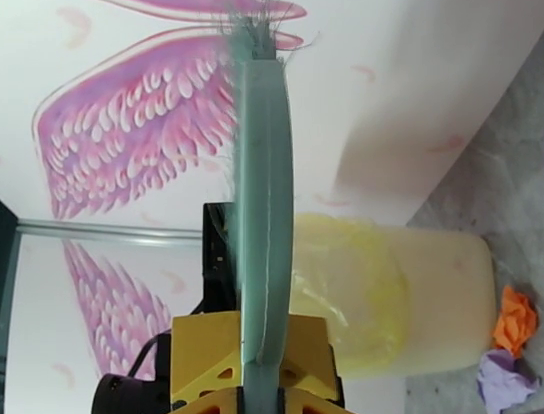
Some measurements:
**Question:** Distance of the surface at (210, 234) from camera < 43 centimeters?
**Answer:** yep

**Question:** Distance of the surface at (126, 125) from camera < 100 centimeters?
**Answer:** yep

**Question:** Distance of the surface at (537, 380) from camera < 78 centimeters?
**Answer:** yep

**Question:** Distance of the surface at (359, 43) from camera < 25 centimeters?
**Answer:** nope

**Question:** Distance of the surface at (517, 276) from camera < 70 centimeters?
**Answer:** yep

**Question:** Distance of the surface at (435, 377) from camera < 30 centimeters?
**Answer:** nope

